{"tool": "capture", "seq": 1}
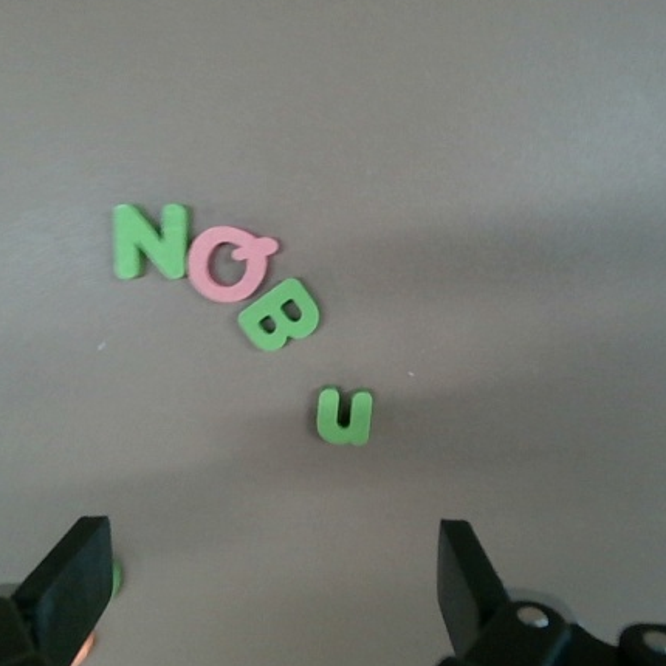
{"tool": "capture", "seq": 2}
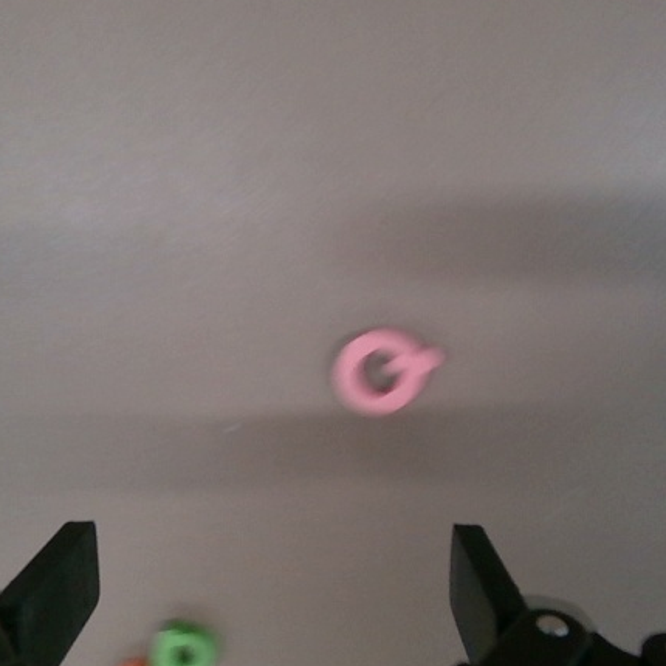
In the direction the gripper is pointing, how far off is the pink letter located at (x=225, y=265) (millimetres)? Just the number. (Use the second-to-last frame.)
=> 104
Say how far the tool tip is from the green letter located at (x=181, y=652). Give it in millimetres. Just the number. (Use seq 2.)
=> 149
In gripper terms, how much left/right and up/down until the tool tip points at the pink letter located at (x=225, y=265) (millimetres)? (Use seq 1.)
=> left by 27 and up by 82
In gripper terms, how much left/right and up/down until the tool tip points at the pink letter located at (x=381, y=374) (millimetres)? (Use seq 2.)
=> right by 38 and up by 38
